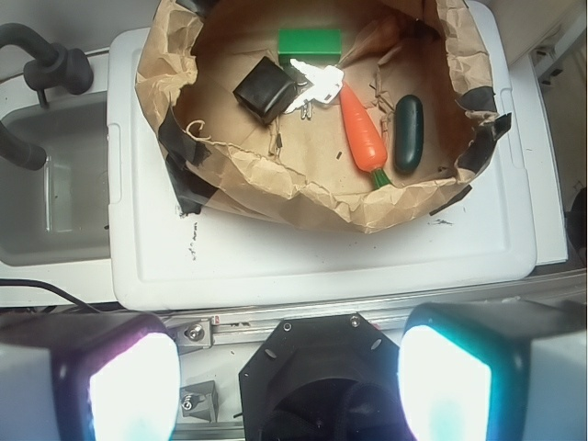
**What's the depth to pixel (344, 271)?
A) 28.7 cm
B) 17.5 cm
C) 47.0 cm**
A

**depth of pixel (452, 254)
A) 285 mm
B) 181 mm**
A

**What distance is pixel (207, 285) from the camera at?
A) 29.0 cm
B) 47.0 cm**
A

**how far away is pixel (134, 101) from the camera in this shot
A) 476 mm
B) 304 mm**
B

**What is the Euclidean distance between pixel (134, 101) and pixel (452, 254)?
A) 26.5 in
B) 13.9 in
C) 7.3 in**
B

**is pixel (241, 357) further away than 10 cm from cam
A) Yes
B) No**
A

